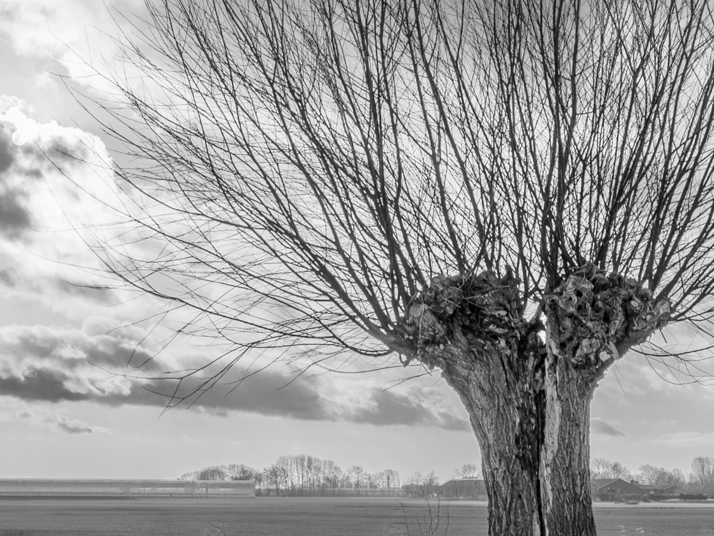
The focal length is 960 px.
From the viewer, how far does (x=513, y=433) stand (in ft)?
29.1

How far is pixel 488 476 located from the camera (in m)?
8.90

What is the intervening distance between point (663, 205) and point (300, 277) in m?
3.24

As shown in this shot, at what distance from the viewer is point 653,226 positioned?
8861 millimetres

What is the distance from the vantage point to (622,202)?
8.73 metres

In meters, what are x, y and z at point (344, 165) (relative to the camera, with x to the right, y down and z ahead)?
(-0.12, -0.91, 8.57)

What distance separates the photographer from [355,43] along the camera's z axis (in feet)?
28.0

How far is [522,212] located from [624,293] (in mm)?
1265

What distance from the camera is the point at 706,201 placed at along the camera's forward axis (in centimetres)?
918

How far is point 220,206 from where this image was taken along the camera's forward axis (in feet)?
30.0

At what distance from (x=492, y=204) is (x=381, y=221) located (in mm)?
955

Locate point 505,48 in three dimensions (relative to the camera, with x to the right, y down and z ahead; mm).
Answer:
(1265, -1893, 8493)

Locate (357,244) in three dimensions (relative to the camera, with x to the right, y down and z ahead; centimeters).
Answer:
(0, -21, 869)

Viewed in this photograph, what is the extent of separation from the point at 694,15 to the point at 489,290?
290 centimetres

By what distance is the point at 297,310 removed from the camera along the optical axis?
9228 mm

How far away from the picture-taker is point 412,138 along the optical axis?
861 centimetres

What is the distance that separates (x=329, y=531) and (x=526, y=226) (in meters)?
69.9

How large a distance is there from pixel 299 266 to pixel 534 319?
220cm
